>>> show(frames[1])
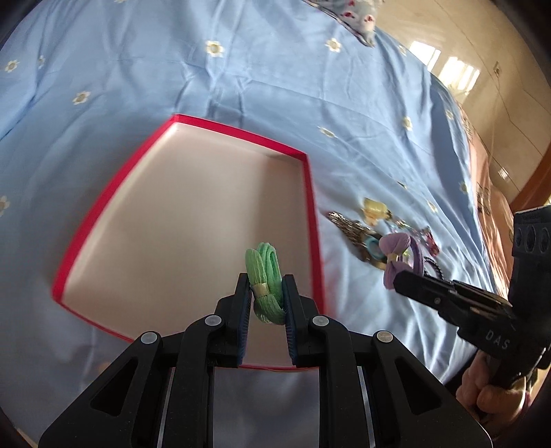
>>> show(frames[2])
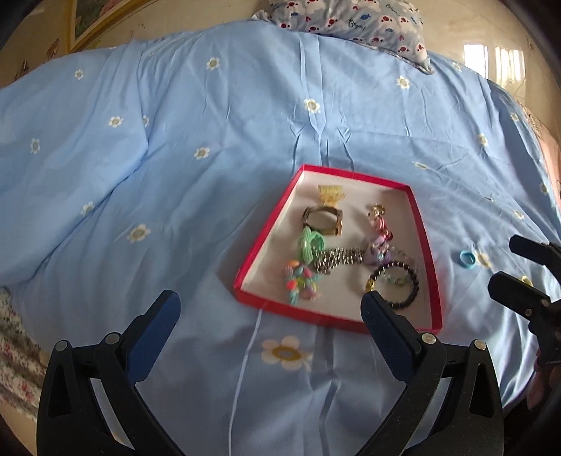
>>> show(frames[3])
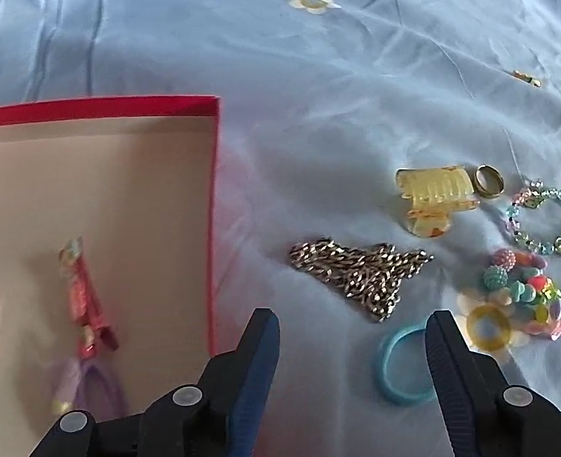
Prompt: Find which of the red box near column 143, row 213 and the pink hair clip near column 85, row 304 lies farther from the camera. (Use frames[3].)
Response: red box

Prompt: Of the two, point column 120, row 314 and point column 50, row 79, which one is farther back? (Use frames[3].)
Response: point column 50, row 79

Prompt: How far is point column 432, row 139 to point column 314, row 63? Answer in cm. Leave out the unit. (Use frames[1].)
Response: 50.7

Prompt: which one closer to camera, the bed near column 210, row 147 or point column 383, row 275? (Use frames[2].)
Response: point column 383, row 275

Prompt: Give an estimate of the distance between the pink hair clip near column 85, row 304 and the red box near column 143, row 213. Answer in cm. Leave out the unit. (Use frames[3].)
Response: 6.1

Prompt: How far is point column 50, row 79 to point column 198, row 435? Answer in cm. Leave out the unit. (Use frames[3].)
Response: 31.8

